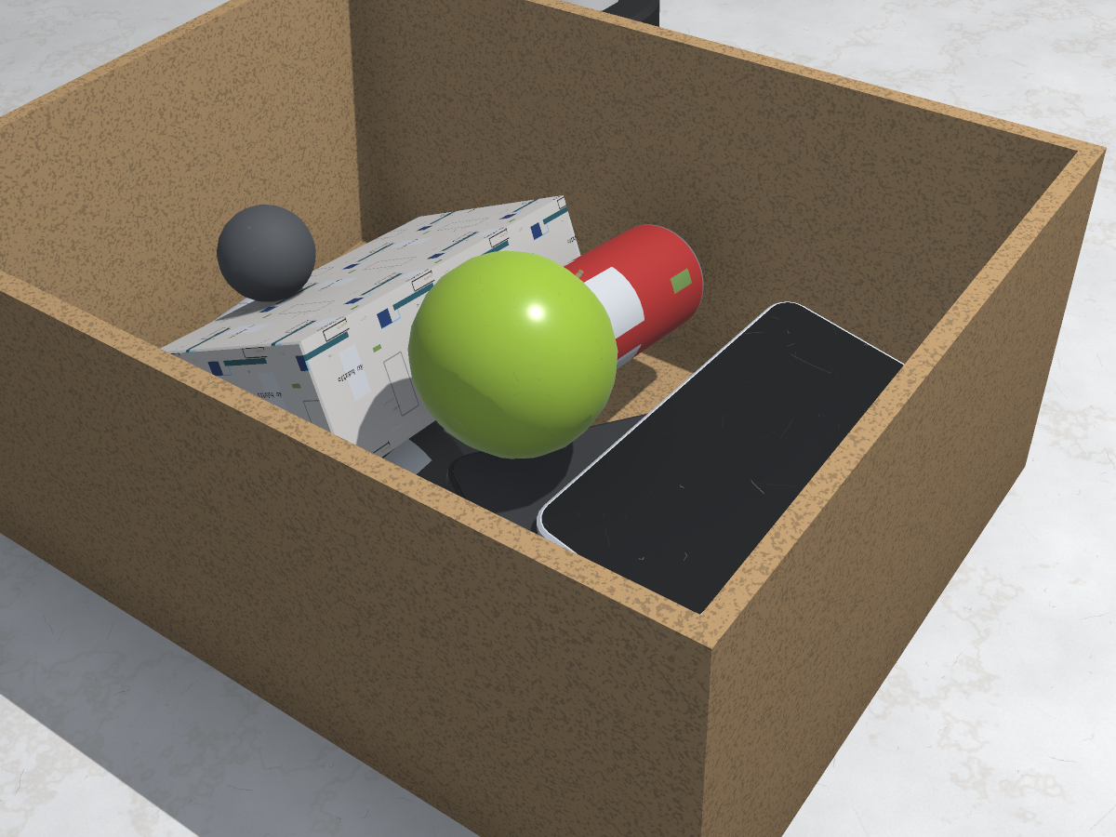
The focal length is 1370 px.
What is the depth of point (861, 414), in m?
0.542
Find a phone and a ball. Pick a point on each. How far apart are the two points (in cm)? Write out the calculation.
Phone: at (721, 456), depth ≈ 53.1 cm
Ball: at (266, 253), depth ≈ 58.6 cm
Gap across the image ≈ 20.6 cm
Depth gap = 58.6 - 53.1 = 5.5 cm
Total distance = sqrt(gap across the image^2 + depth gap^2) = sqrt(20.6^2 + 5.5^2) = 21.3 cm
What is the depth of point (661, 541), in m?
0.507
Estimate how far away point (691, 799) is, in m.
0.402
